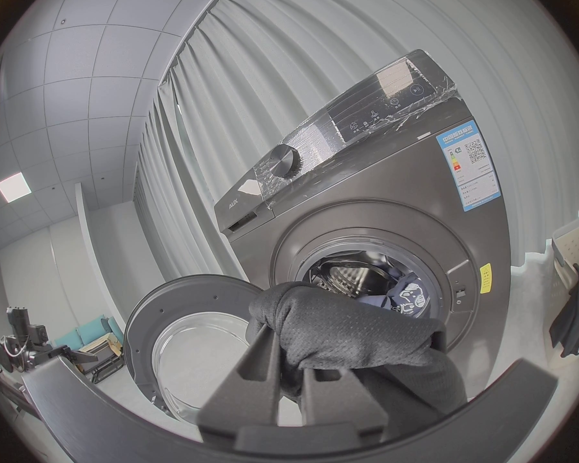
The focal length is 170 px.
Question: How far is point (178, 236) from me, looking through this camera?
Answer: About 170 cm

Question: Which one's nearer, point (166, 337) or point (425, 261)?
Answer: Point (425, 261)

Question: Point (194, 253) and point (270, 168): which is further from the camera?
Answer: Point (194, 253)

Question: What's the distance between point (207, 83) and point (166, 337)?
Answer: About 166 cm

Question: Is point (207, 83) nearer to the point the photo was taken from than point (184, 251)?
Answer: Yep

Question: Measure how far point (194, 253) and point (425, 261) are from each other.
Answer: About 179 cm

